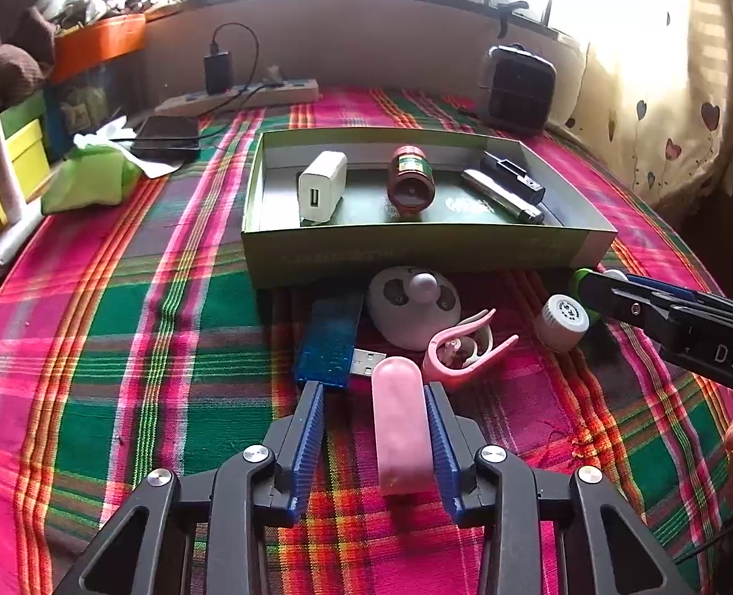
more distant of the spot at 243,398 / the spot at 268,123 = The spot at 268,123
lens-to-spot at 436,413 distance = 9.4cm
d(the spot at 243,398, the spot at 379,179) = 19.3cm
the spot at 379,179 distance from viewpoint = 24.8cm
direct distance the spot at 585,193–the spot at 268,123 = 37.9cm
